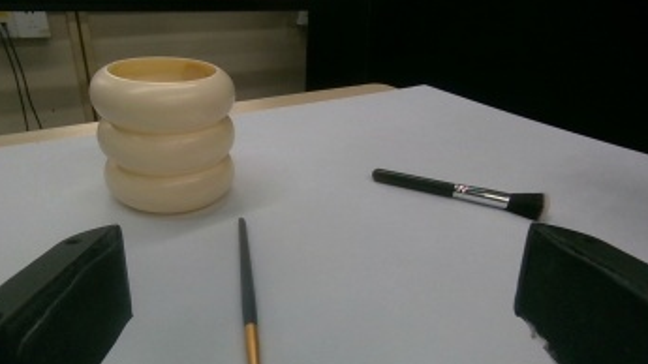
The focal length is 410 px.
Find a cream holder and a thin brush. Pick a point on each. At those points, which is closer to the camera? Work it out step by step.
Cream holder: pixel (160, 96), depth ≈ 26.4 cm
Thin brush: pixel (526, 205), depth ≈ 34.1 cm
Compare the depths: 26.4 < 34.1
Closer: cream holder
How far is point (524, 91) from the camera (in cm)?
106.9
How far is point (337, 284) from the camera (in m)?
0.26
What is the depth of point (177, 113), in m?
0.27
